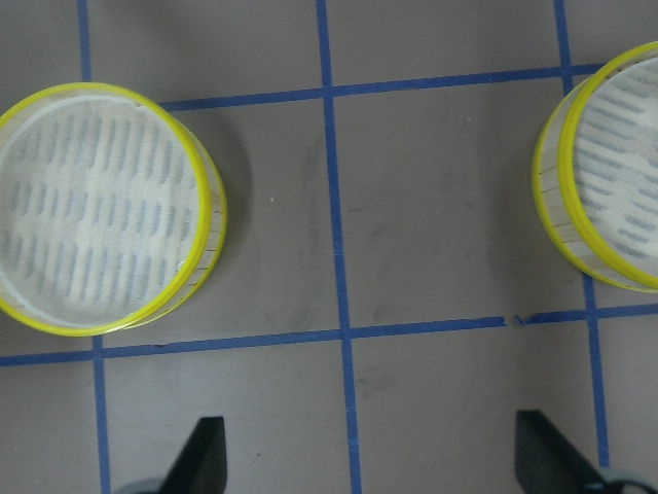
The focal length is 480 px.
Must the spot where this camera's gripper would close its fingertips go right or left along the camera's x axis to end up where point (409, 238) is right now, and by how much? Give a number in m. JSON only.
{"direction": "right", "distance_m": 0.062}

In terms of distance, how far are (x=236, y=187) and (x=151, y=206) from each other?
0.081 meters

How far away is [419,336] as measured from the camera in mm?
460

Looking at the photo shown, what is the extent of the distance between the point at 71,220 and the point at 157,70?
0.169 meters

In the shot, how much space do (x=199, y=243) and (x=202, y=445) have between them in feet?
0.965

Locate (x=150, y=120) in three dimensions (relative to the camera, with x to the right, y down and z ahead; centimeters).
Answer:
(-16.9, -11.2, 43.4)

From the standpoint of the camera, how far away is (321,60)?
47.1cm

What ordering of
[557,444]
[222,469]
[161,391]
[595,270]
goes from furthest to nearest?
[161,391], [595,270], [222,469], [557,444]

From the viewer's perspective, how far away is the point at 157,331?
46.6 cm

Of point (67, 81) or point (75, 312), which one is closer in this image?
point (75, 312)

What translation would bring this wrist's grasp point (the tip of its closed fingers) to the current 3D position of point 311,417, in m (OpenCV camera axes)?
(-0.034, 0.108, 0.301)

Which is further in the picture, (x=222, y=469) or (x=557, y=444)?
(x=222, y=469)

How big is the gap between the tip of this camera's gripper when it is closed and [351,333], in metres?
0.304

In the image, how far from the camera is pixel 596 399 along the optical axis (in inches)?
17.89

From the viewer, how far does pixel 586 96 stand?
1.332ft

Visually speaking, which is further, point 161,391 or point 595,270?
point 161,391

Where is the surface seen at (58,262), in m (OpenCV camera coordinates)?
(-0.257, 0.018, 0.439)

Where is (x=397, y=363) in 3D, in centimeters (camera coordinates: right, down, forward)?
(6.0, 11.6, 46.0)

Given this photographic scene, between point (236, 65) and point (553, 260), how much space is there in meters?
0.366

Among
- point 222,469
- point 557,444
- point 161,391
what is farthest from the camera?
point 161,391

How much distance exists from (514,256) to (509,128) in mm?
126

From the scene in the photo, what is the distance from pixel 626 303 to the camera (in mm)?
459

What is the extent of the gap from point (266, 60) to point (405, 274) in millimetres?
252

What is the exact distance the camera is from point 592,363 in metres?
0.456

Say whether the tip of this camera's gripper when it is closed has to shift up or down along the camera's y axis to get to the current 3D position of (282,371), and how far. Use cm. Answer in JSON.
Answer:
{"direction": "down", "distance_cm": 6.4}

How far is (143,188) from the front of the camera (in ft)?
1.449

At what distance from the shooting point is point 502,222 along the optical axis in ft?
1.521
